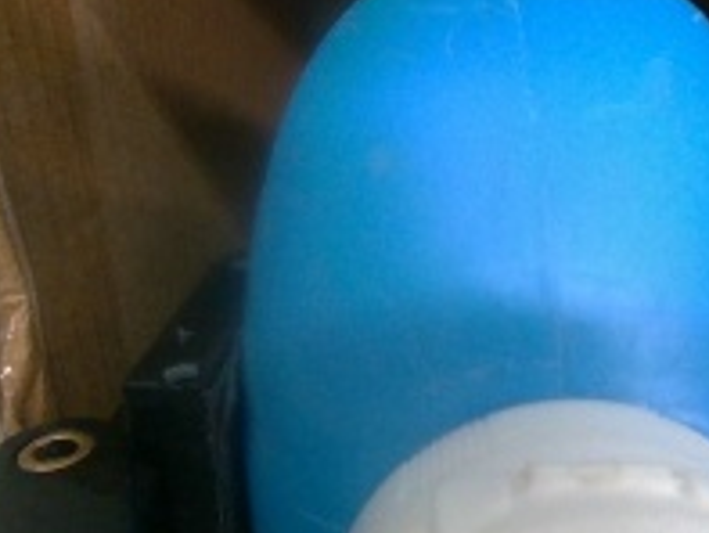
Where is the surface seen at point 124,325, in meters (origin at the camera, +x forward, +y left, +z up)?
(0.084, 0.024, -0.006)

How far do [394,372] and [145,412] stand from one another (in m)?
0.02

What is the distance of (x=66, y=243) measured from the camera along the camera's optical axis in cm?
9.0

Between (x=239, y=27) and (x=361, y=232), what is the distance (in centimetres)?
9.5

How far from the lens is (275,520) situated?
80mm

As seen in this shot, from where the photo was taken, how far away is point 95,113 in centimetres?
9.7

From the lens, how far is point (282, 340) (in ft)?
0.26

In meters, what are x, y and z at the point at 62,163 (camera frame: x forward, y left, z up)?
(0.089, 0.032, 0.011)

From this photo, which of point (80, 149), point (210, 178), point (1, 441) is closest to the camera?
point (1, 441)

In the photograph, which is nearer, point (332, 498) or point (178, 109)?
point (332, 498)

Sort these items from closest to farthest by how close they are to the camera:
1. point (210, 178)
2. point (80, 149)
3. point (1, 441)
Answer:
1. point (1, 441)
2. point (80, 149)
3. point (210, 178)

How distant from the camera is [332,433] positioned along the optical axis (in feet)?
0.24

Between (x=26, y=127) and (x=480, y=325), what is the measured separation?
51 mm

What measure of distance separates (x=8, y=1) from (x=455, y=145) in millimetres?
47

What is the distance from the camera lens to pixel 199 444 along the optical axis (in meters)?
0.07

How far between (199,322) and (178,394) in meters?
0.01

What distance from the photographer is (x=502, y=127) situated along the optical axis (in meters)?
0.07

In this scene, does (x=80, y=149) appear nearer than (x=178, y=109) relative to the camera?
Yes

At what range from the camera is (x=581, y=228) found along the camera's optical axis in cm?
6.9

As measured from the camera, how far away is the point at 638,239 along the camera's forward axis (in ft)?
0.23

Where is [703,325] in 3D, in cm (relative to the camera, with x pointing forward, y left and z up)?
(6.9, -3.2, -0.5)

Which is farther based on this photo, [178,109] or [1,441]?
[178,109]

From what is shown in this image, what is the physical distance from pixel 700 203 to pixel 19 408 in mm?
63
